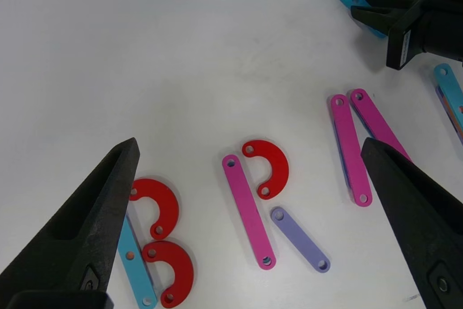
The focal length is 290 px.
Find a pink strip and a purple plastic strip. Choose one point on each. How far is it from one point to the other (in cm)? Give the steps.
Pink strip: at (259, 241), depth: about 31.1 cm
Purple plastic strip: at (309, 250), depth: about 31.8 cm
Gap in the image plane: about 5.7 cm
Depth gap = 31.8 - 31.1 = 0.7 cm
Straight-line distance = sqrt(gap in the image plane^2 + depth gap^2) = sqrt(5.7^2 + 0.7^2) = 5.7 cm
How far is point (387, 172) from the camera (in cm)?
10.5
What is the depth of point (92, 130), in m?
0.332
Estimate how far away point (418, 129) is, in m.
0.342
